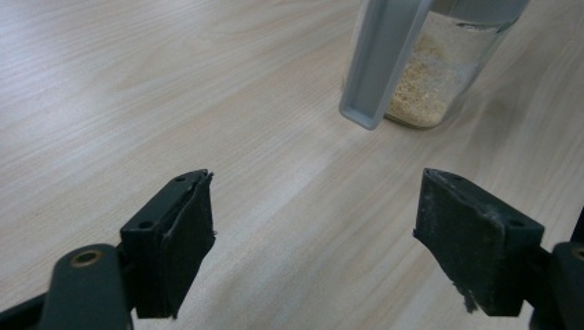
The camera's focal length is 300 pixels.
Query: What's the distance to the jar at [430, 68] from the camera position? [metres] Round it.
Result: Around 0.15 m.
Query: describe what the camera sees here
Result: Two black gripper fingers are open over a wood-grain surface, with a clear container that has a grey handle near the top right.
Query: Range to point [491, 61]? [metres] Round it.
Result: It's about 0.24 m away.
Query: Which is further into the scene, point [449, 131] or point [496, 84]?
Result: Point [496, 84] is further away.
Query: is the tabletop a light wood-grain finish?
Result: Yes, light wood grain.
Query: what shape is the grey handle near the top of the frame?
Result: It's a long, straight bar with rounded corners at its end.
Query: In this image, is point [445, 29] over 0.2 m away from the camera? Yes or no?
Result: no
